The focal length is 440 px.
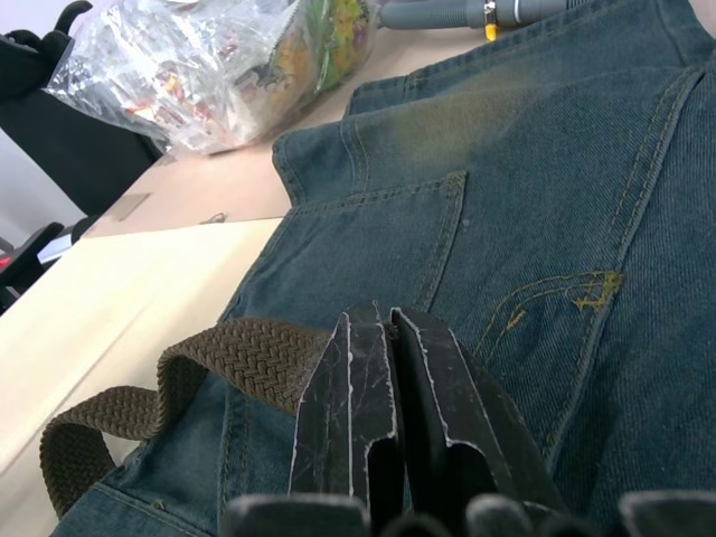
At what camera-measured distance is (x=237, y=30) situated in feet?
1.244

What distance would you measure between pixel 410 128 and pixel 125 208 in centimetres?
47.3

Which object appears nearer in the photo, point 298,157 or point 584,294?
point 584,294

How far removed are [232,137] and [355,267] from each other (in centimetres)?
30.5

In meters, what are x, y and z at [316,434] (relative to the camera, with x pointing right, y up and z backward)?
(-0.006, -0.023, -0.061)

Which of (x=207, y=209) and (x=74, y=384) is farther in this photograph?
(x=207, y=209)

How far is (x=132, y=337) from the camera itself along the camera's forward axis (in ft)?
1.112

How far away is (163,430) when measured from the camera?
0.691 feet

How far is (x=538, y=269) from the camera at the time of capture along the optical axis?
176 mm

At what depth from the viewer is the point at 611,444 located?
0.399 feet

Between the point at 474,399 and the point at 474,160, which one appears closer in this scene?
the point at 474,399

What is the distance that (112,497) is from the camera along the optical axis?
0.641ft

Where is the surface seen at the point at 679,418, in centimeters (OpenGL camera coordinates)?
(8.7, -4.1, -11.8)

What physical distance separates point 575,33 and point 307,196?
0.714 ft

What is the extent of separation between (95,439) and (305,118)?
0.359m

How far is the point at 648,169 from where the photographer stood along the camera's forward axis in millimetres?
179

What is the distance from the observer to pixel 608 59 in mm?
264

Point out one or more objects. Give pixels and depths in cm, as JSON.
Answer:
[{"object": "strap", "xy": [234, 352], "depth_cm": 16.4}]
